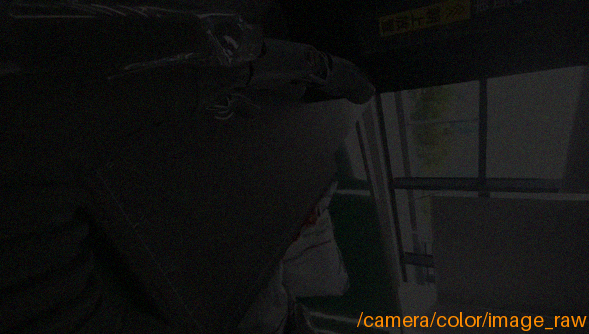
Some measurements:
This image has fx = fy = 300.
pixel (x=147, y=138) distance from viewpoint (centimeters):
23.0
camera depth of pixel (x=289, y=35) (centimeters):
39.9
